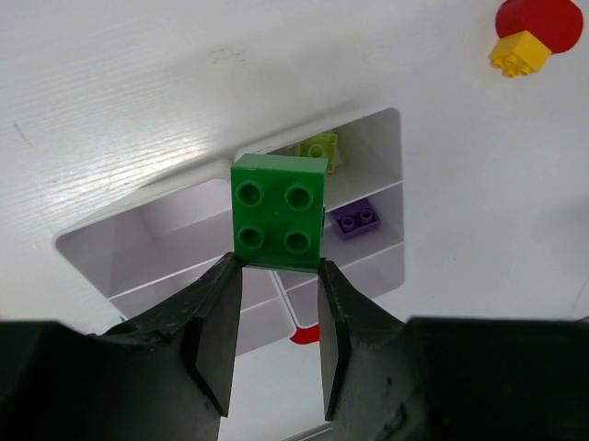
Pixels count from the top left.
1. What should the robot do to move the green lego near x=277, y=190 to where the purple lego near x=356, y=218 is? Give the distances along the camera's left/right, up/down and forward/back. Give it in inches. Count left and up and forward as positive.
-2.2, -0.3, 6.7
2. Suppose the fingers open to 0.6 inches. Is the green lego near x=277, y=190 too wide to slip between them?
Yes
